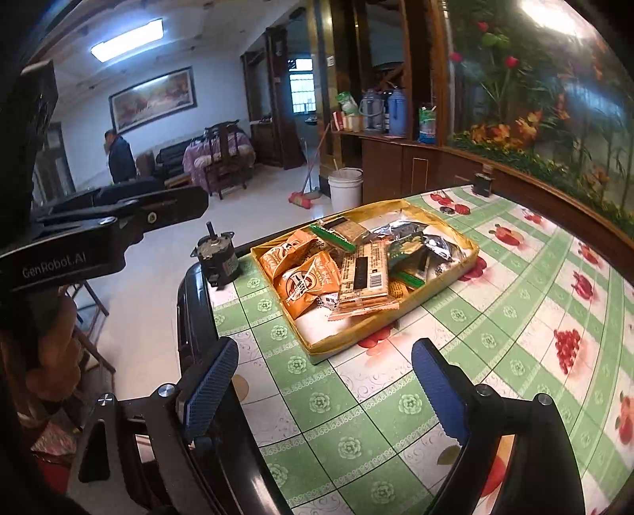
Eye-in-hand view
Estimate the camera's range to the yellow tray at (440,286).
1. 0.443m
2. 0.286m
2
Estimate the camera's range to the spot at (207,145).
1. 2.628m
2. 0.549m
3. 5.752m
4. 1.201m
1
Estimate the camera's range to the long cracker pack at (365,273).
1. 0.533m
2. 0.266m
2
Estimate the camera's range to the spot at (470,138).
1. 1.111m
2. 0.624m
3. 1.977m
1
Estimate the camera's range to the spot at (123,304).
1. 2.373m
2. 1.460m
2
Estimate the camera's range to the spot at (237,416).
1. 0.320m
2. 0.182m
2
